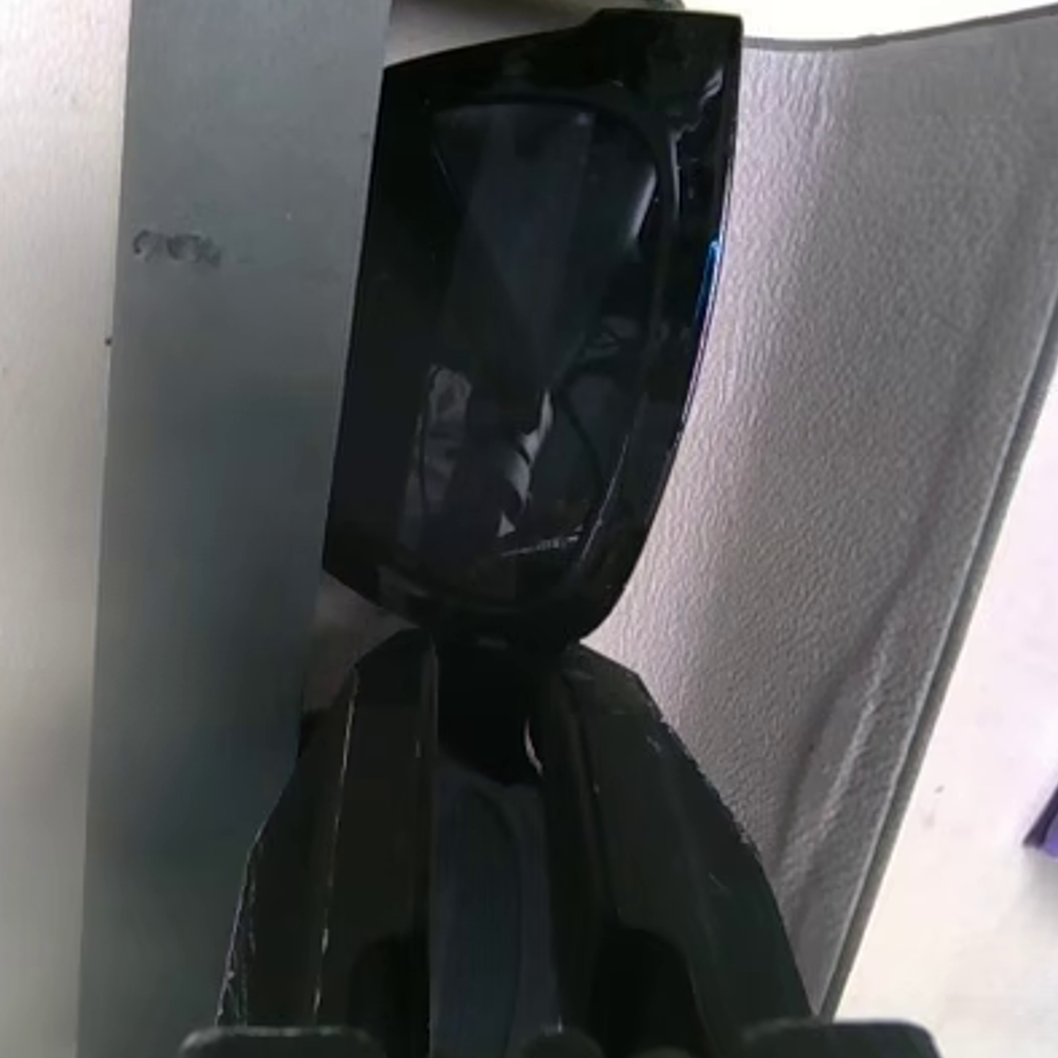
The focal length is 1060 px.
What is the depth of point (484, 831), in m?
0.127
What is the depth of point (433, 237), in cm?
11.1
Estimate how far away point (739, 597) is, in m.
0.143
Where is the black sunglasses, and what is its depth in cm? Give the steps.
Position in the image: (535, 345)
Edge pixels: (493, 635), (569, 27)
Apparent size = sqrt((569 - 493)^2 + (635 - 27)^2) = 613 px
Real size ≈ 6.3 cm
Depth = focal length * real size / apparent size = 1060 * 6.3 / 613 = 10.9 cm
